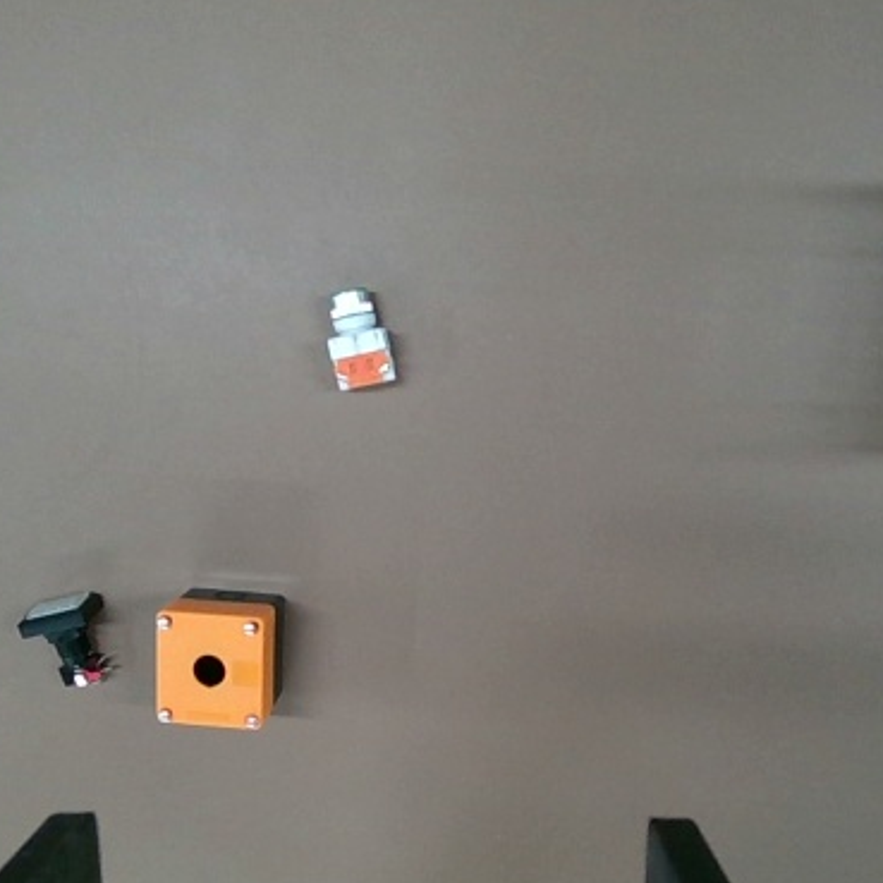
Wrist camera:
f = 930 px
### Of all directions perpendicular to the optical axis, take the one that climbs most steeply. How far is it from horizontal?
6 degrees

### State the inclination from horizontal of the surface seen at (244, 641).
2 degrees

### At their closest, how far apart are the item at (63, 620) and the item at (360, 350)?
9 in

